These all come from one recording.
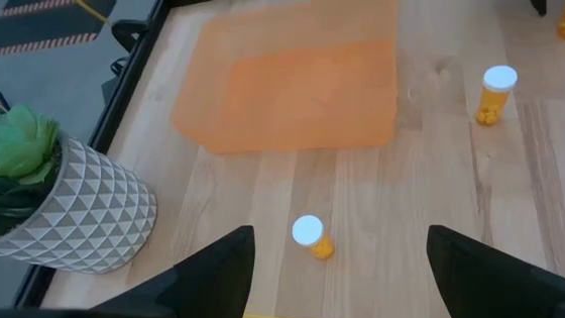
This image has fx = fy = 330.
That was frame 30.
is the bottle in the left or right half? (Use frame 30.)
right
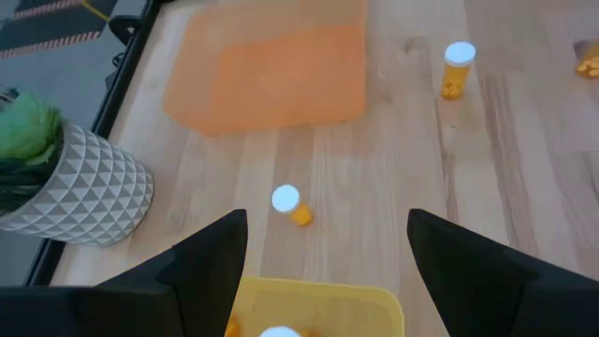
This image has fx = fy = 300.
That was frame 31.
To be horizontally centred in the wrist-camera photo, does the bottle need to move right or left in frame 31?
left
